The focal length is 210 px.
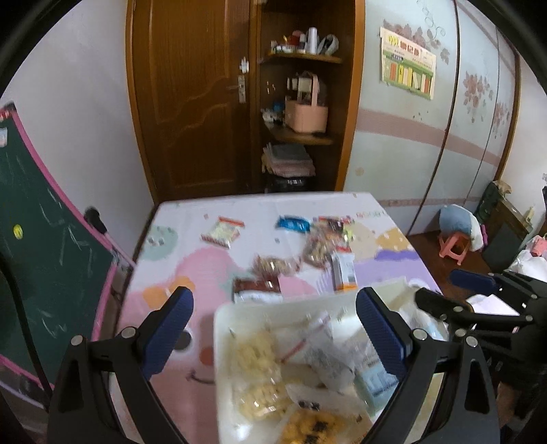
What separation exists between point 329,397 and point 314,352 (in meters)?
0.065

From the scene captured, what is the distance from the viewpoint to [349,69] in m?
0.648

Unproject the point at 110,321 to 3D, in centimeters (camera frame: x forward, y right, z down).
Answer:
(74.1, -80.1, 44.7)

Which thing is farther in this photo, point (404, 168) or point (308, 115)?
point (404, 168)

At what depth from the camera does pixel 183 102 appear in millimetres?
1141

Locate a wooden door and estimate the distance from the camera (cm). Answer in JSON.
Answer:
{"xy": [191, 96], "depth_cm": 112.4}

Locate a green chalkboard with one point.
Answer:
(41, 246)

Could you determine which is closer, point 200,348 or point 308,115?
point 200,348

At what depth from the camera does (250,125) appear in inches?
52.80

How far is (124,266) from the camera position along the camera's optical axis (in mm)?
1032

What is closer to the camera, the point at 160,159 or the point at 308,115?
the point at 308,115

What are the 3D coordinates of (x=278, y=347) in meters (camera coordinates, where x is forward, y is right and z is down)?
(0.254, 0.008, 0.156)

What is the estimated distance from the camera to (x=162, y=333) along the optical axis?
75 mm

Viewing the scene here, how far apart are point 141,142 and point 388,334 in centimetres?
169.2

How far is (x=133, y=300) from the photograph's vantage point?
33.0cm

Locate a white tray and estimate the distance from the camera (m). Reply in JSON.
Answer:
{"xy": [222, 318], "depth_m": 0.246}

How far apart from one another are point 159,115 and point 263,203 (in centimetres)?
121.5

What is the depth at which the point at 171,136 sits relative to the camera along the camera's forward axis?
1.283 meters

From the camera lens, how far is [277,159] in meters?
1.238

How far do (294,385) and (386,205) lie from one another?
1283 mm
